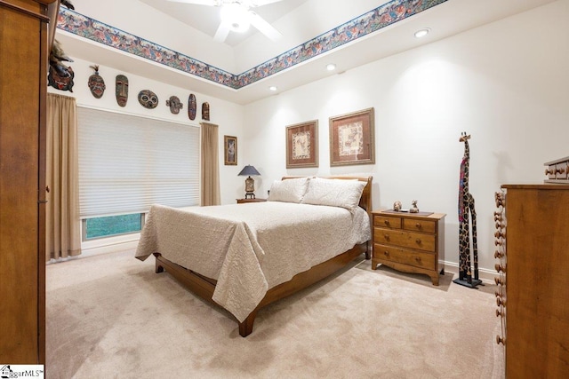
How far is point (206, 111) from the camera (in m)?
4.68
